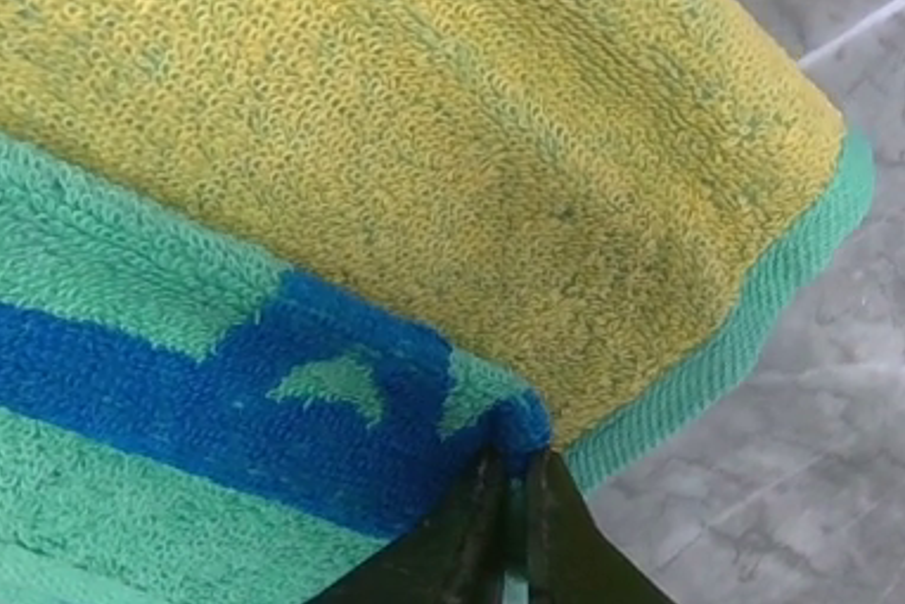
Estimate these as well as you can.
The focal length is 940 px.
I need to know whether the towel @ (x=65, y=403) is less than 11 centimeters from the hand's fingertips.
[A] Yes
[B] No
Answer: A
